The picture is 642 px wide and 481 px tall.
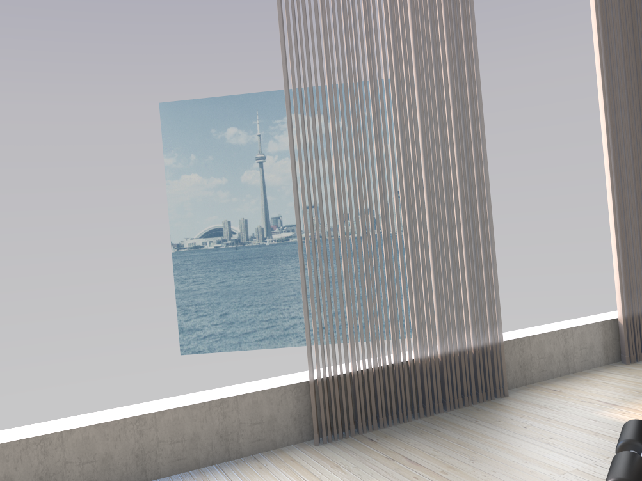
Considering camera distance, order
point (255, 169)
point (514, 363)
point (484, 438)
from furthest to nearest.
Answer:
point (255, 169) → point (514, 363) → point (484, 438)

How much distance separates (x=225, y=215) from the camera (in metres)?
32.6

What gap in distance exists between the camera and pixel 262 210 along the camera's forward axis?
107 ft

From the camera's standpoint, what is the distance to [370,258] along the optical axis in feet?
8.50

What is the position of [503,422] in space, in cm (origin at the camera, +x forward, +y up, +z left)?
(253, -81, -81)

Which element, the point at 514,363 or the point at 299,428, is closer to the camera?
the point at 299,428

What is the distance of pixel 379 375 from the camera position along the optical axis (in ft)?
8.49

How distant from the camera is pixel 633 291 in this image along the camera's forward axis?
133 inches

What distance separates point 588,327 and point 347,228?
1.73 metres

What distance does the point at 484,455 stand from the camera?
2173 millimetres

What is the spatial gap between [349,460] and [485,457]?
0.52 metres

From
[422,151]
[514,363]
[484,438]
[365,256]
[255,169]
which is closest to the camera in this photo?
[484,438]

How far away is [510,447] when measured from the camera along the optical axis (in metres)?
2.23

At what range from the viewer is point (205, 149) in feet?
107

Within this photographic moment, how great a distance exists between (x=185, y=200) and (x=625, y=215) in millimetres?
31050

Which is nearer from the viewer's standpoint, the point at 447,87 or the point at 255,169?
the point at 447,87

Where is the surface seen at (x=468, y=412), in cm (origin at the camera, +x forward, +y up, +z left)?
(270, -82, -70)

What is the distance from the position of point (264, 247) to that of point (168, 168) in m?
7.23

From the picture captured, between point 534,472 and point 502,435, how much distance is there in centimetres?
37

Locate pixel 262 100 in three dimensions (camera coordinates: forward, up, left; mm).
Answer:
(32513, 8014, 3374)

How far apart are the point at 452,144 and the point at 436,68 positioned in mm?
378

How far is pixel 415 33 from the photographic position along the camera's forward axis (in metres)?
2.75

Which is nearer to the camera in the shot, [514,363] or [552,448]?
[552,448]
